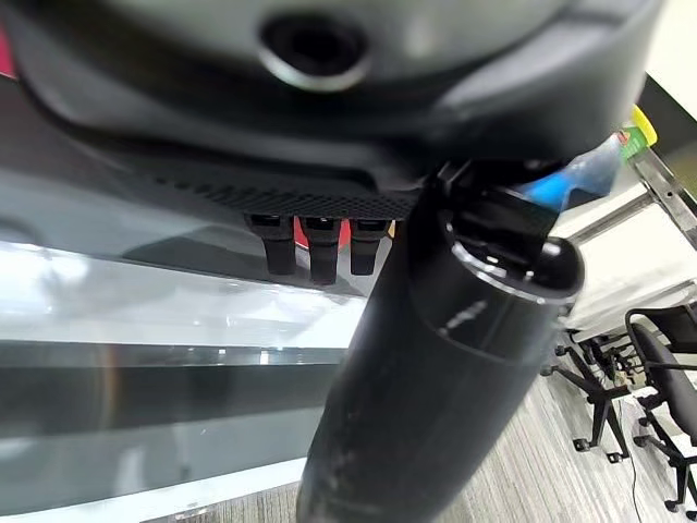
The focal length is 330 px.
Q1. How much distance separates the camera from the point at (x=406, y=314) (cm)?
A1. 6.6 cm, roughly.

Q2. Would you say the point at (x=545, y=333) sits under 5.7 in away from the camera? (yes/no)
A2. yes

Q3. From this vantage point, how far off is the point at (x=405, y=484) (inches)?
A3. The point at (x=405, y=484) sits about 3.4 in away.

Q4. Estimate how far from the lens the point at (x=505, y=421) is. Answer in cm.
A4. The depth is 7.2 cm.

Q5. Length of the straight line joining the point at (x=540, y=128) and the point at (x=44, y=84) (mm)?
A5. About 74 mm apart.

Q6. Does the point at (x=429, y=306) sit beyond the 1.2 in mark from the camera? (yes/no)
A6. yes

